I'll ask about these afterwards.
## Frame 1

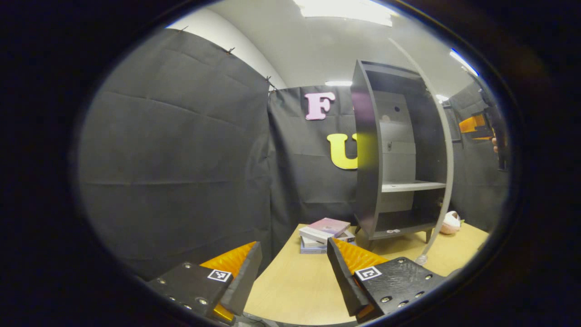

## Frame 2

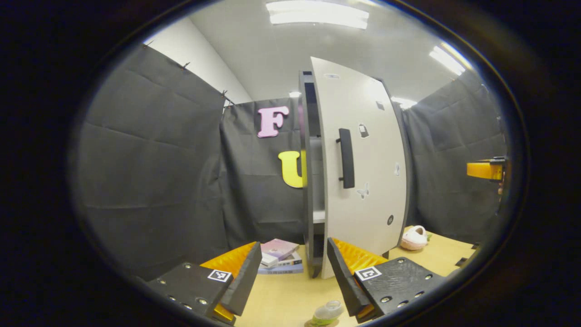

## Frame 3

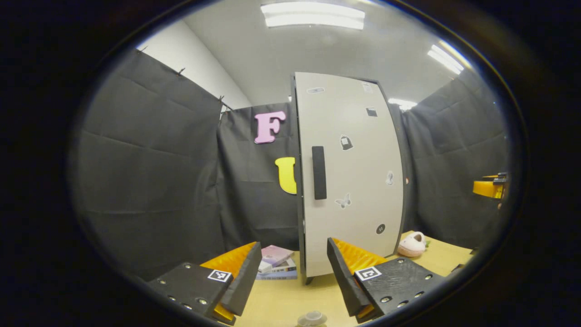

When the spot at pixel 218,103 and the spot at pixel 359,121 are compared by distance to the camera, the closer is the spot at pixel 359,121.
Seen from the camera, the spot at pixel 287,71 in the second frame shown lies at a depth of 225.9cm.
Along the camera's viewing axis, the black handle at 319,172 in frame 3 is 42.0cm out.
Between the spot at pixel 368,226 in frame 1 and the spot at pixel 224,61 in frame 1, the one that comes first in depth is the spot at pixel 368,226 in frame 1.
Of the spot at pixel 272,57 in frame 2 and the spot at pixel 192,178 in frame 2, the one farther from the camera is the spot at pixel 272,57 in frame 2.
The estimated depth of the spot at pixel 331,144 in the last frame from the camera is 45.7cm.
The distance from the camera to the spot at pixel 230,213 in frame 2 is 101.5cm.
